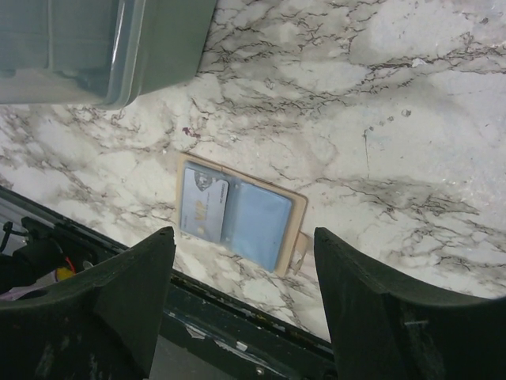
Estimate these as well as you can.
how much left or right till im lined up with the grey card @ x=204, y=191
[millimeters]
51 millimeters left
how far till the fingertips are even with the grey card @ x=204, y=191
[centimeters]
14.7 centimeters
